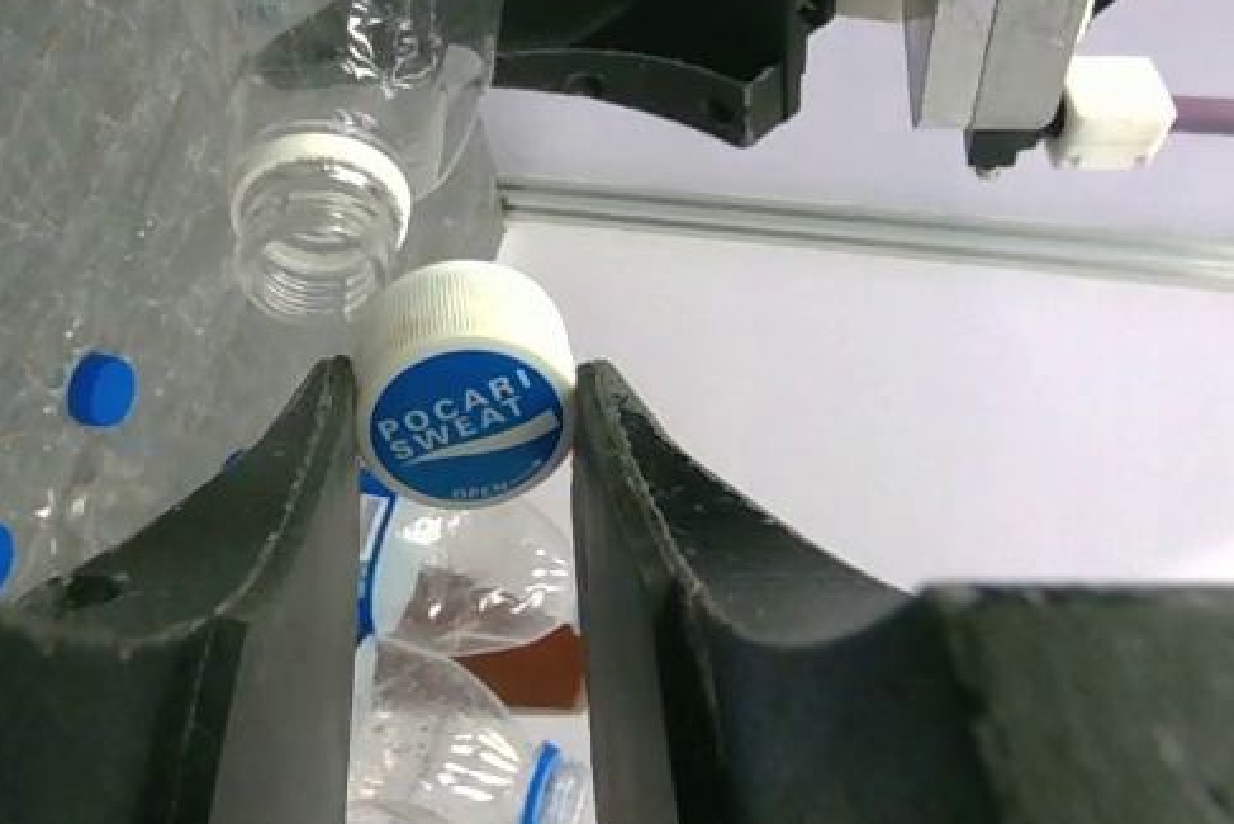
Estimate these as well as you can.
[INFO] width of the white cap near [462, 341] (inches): 1.0
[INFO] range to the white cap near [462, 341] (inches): 5.2
